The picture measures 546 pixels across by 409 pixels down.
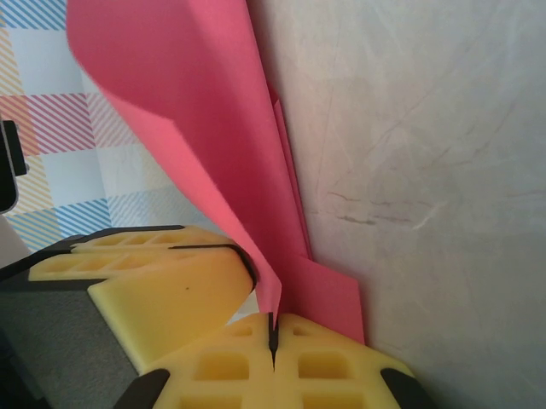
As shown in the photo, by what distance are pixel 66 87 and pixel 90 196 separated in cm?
17.7

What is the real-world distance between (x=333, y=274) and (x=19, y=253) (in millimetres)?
125

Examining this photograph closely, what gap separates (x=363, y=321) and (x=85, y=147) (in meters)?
0.583

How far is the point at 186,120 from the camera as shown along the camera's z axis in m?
0.082

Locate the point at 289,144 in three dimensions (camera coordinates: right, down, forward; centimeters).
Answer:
(0.5, -1.5, 8.2)

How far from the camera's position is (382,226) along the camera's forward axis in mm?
62

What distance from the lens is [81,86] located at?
51.8 cm

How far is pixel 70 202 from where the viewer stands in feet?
1.824

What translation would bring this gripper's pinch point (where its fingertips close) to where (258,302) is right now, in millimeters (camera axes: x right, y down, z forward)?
(-5, -4, 15)

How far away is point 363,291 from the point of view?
0.071 m

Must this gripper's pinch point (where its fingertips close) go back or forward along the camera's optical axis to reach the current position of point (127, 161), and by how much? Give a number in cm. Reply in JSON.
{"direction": "forward", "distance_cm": 19.1}

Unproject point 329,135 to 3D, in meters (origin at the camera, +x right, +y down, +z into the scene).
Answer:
(0.013, -0.015, 0.069)

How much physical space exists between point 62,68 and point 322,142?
56.9 centimetres

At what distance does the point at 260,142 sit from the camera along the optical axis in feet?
0.260

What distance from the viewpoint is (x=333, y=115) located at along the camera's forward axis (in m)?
0.067

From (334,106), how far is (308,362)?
0.052 m

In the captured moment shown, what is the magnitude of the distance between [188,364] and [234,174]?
1.70 inches

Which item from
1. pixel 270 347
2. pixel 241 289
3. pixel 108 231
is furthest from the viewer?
pixel 108 231

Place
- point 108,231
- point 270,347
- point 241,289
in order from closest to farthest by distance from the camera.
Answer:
point 270,347 → point 241,289 → point 108,231

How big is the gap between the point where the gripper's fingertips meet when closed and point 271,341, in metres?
0.021

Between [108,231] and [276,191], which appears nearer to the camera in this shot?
[276,191]

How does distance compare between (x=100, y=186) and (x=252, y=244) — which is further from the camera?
(x=100, y=186)

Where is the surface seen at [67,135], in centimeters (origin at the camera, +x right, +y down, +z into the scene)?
(-31.9, -11.1, 52.7)

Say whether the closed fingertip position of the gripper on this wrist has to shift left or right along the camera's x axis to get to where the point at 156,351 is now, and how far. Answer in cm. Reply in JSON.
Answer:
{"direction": "left", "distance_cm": 3.0}

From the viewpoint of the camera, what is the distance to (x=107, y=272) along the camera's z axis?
9.1 centimetres

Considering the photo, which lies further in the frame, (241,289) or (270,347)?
(241,289)

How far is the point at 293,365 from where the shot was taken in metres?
0.063
